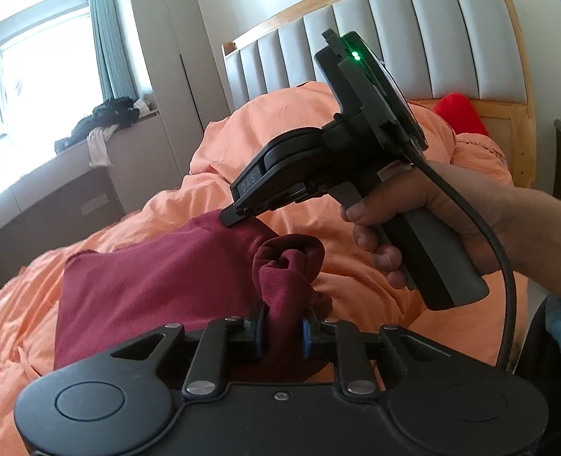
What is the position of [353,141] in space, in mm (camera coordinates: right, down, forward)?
(40, -48, 143)

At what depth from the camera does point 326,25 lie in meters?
0.84

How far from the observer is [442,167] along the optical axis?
139 mm

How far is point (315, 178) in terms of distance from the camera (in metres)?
0.18

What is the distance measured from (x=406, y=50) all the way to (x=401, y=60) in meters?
0.04

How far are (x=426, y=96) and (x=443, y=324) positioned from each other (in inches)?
30.59

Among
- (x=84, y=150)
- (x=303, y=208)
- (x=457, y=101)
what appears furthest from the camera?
(x=84, y=150)

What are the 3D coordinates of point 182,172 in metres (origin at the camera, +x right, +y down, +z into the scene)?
(-0.698, -0.403, 1.839)

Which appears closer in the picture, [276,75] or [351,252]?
[351,252]

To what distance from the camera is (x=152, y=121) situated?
1.62 meters

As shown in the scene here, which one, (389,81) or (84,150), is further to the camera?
(84,150)

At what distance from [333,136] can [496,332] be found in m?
0.27

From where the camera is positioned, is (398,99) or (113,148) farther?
(113,148)

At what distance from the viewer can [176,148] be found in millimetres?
1778

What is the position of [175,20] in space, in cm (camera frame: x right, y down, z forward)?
(-79.9, -160.1, 152.6)

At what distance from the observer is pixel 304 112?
523mm

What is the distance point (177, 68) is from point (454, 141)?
1.88 m

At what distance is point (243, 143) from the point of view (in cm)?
57.8

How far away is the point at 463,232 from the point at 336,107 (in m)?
0.43

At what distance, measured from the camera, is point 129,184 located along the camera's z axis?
1.60m

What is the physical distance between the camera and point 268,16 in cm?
129.1

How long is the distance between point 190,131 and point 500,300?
1.98m

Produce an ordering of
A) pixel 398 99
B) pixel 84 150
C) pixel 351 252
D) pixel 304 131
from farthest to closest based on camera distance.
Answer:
pixel 84 150, pixel 351 252, pixel 304 131, pixel 398 99
